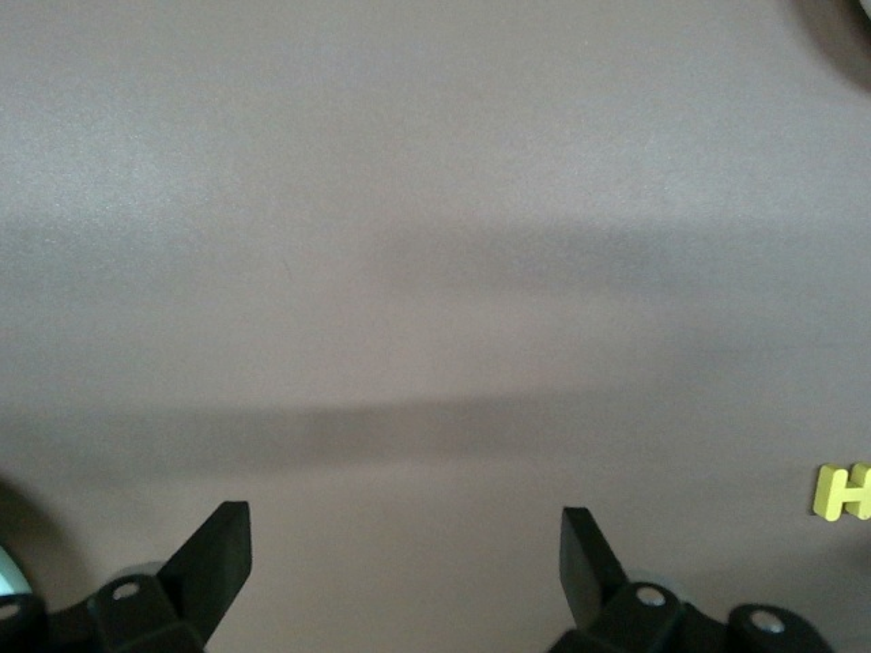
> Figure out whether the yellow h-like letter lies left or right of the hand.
I'd say right.
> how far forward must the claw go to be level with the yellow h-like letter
It's 123 mm.
